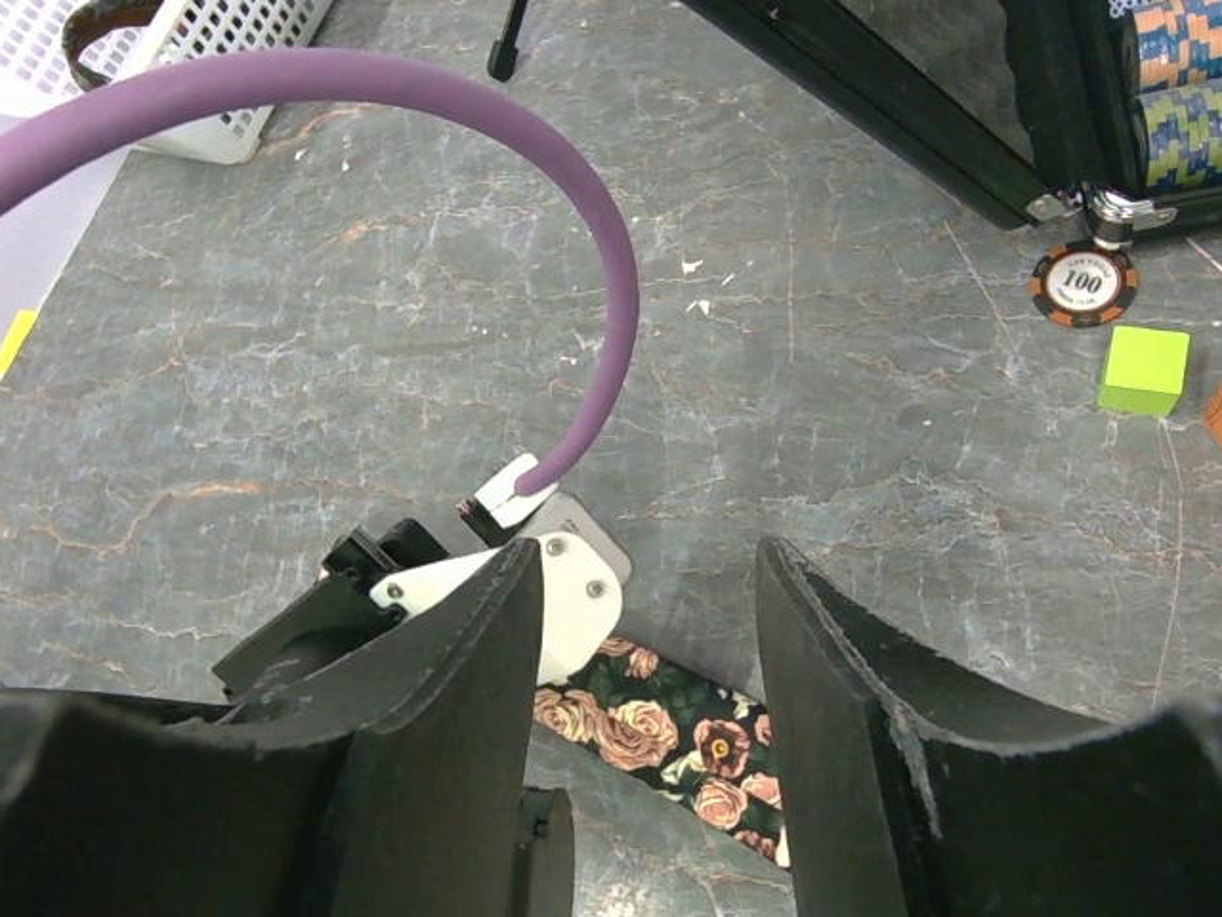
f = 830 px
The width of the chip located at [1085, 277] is 3.9cm.
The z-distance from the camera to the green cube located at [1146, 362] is 30.2cm.
